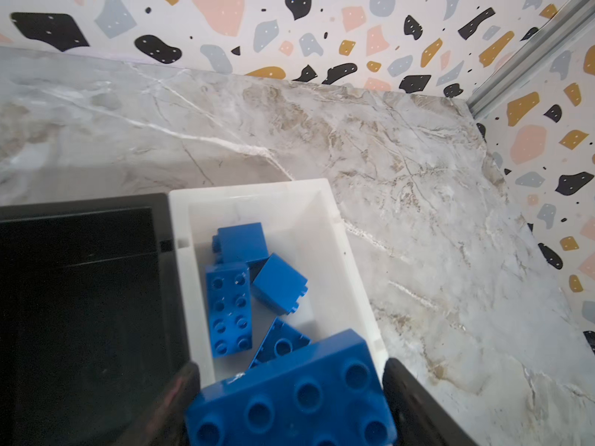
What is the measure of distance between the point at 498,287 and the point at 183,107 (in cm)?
45.1

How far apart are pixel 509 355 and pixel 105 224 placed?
17.01 inches

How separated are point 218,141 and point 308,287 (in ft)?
0.589

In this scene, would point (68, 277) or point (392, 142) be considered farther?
point (392, 142)

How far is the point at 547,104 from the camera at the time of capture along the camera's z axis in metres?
0.445

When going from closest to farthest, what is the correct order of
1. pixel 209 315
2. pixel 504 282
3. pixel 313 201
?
pixel 209 315
pixel 313 201
pixel 504 282

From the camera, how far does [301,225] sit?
0.240m

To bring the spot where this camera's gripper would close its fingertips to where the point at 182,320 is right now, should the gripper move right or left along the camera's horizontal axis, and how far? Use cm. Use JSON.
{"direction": "left", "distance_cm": 6.1}

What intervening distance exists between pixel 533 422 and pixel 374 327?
277mm

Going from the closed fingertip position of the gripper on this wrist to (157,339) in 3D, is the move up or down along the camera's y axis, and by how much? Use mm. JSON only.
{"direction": "down", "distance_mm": 30}

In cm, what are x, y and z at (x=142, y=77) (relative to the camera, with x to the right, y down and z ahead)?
(-17.4, -15.2, 28.3)

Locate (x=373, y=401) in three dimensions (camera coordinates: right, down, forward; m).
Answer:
(0.023, 0.051, 0.074)

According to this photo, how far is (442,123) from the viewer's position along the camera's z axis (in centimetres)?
44.1

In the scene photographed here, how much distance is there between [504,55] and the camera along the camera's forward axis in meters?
0.450

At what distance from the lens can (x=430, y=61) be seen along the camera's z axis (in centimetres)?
42.2

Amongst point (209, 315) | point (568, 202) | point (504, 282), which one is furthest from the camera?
point (568, 202)

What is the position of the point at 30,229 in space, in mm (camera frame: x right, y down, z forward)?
(-150, 3, 136)

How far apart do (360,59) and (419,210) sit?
0.752ft

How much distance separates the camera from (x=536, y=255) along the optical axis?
1.284ft

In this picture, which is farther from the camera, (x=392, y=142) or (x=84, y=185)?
(x=392, y=142)

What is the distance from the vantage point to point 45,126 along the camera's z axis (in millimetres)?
227

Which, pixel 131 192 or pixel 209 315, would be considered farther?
pixel 131 192

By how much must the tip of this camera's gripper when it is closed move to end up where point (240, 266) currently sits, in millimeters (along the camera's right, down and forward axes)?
(-41, -24, 97)

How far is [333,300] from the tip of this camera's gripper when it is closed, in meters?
0.117

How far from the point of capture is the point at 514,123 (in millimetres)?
488

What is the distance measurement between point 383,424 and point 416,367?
0.739 feet

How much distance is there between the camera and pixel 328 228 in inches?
7.77
